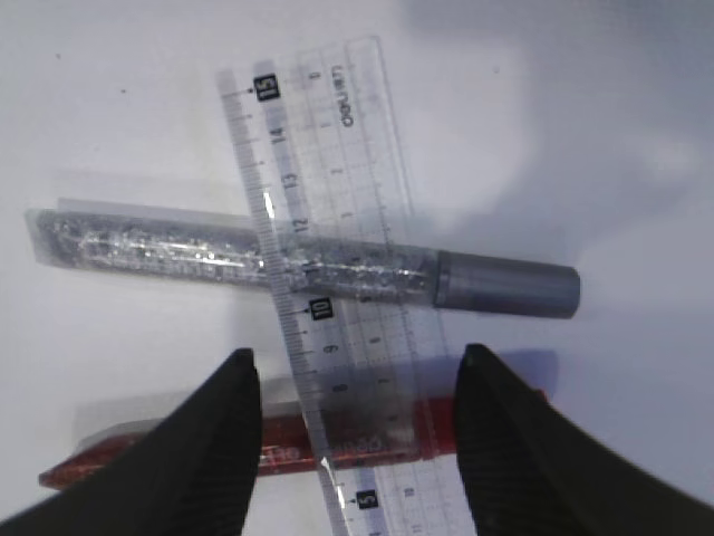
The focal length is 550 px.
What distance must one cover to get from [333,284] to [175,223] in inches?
1.60

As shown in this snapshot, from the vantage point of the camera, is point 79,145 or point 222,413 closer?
point 222,413

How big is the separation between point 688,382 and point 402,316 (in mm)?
75

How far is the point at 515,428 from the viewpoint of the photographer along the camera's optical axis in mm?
84

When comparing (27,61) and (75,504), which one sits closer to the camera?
(75,504)

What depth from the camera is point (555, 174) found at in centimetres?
13.1

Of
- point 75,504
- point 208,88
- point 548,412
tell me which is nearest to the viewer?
point 75,504

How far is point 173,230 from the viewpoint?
13.0 cm

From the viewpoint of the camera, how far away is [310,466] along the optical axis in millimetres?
137

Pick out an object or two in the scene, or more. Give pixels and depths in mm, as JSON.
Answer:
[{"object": "ruler", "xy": [329, 278], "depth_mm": 126}, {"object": "silver glue", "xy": [301, 266], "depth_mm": 127}]

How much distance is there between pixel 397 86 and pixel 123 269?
0.078 m

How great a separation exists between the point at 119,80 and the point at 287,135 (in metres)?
0.042

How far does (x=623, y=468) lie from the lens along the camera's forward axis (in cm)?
7.3

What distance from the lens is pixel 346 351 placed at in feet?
0.435

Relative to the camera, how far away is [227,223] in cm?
13.6

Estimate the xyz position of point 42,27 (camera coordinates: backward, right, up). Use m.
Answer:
(-0.131, -0.075, 0.052)

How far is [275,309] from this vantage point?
5.59 inches

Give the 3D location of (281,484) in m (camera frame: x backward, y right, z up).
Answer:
(-0.152, -0.021, -0.065)
